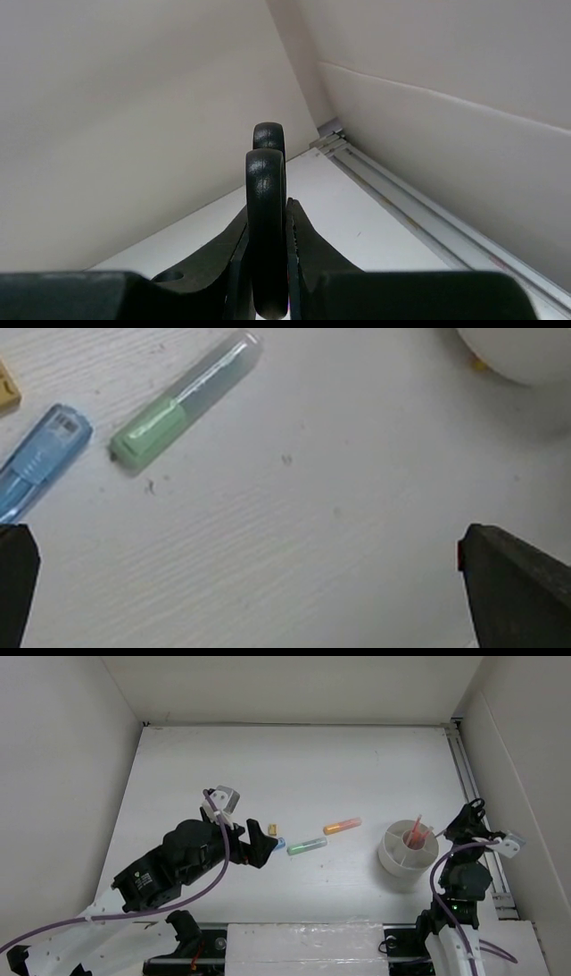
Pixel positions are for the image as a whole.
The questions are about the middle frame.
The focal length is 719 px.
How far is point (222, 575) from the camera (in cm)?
41.6
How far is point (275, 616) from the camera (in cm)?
42.0
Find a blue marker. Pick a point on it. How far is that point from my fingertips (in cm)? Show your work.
Where the fingertips would meet: pixel (247, 539), depth ≈ 14.9 cm
Blue marker: pixel (28, 467), depth ≈ 38.1 cm
Ahead = object depth - fingertip depth = 38.1 - 14.9 = 23.2 cm
Right of the fingertips ≈ -12.6 cm
Down from the fingertips ≈ -1.3 cm
Total distance = √(ahead² + right² + down²) = √(23.2² + (-12.6)² + (-1.3)²) = 26.4 cm
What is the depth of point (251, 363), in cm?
45.8
